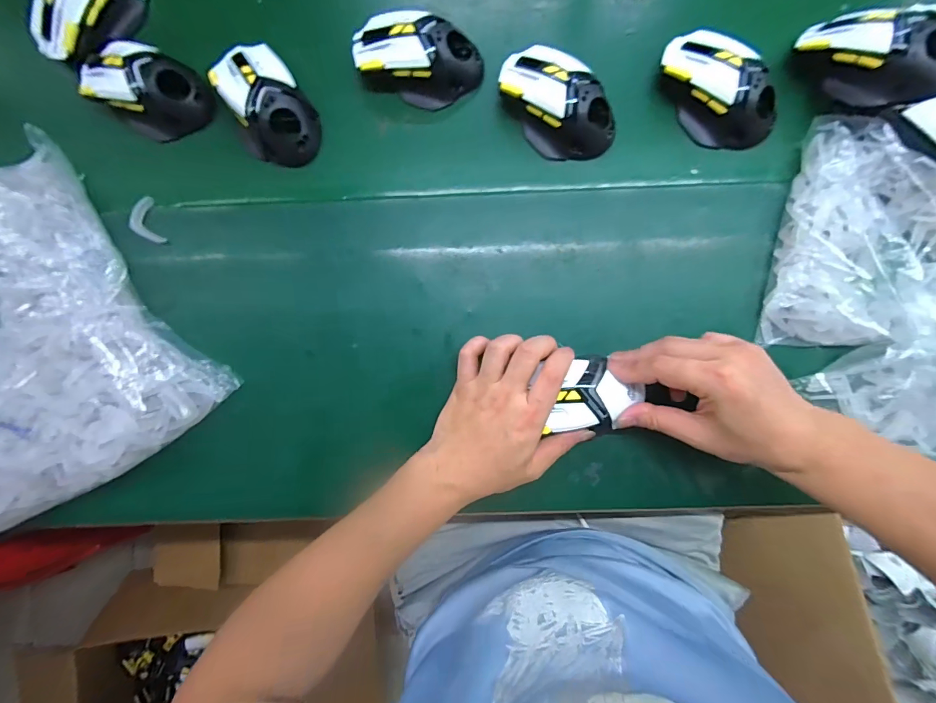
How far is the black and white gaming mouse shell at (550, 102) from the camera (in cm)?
37.1
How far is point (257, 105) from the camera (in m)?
0.354
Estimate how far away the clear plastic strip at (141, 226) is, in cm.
37.4
